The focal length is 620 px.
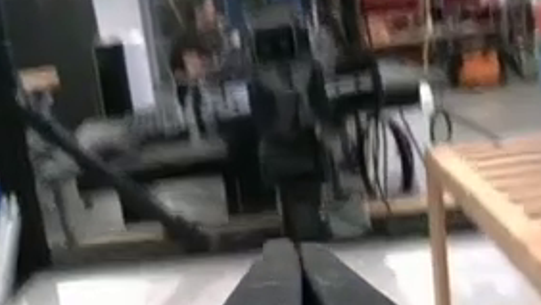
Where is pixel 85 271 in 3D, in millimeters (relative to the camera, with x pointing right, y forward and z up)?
(-245, 807, -157)

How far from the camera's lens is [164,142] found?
4.151 ft

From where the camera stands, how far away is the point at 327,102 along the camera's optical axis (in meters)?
0.617

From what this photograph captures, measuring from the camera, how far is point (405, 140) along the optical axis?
1.611 metres

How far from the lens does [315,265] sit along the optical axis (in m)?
0.095

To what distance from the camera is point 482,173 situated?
1.393 feet

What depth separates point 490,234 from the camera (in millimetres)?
358

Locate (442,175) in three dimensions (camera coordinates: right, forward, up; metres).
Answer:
(0.125, 0.463, -0.017)

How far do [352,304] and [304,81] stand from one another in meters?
0.516

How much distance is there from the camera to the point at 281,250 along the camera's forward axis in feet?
0.332

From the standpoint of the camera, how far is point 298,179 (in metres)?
0.780

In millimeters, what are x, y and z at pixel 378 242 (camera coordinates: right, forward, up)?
(134, 786, -113)

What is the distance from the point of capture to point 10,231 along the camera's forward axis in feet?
2.526

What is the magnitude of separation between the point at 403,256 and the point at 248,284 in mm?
678

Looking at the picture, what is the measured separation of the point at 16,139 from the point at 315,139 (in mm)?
372
